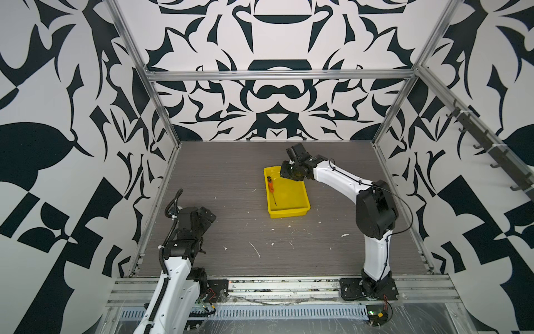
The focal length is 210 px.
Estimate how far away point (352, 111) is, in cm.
113.1
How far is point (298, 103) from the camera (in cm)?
109.6
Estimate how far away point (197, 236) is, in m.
0.66
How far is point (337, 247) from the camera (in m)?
0.86
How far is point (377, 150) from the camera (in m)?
1.26
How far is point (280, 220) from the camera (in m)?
0.93
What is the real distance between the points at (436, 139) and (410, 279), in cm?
55.0
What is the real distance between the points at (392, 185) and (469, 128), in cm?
49.8
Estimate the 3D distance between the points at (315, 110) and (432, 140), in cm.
53.1
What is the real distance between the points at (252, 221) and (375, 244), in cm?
50.7
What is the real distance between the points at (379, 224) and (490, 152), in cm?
41.8
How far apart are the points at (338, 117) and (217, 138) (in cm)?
70.8
